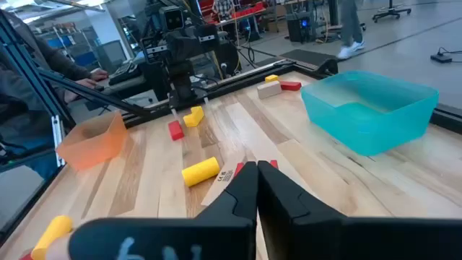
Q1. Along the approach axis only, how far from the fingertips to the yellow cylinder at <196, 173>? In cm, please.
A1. About 24 cm.

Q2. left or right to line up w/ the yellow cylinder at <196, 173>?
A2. Left.

